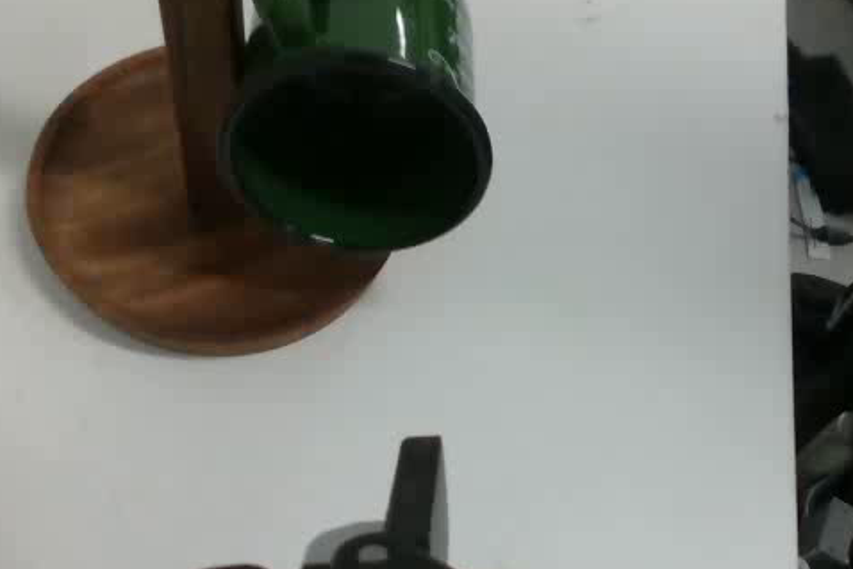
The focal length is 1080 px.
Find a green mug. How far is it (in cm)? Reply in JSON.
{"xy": [356, 140], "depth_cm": 42.7}
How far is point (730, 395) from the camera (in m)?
0.46
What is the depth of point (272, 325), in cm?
42.1
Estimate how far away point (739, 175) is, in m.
0.51
